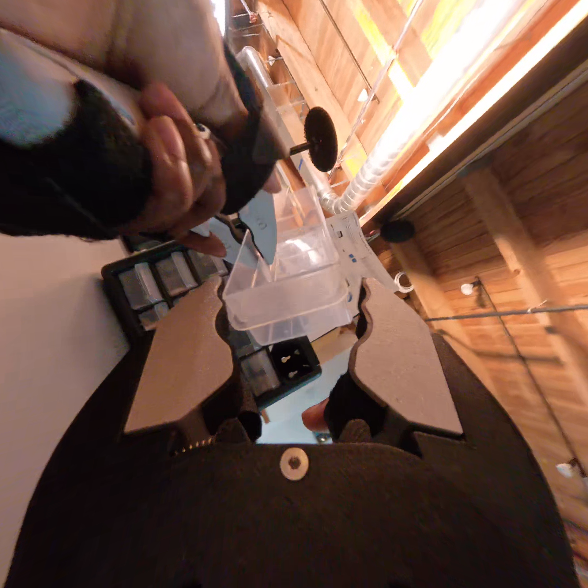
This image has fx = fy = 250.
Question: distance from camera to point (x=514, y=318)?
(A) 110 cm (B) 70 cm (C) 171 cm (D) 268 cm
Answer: D

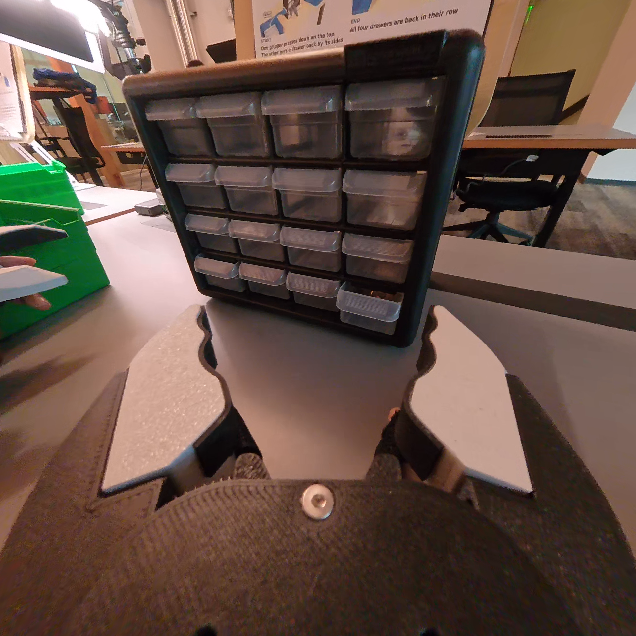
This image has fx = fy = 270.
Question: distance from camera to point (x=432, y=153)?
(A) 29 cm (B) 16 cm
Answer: B

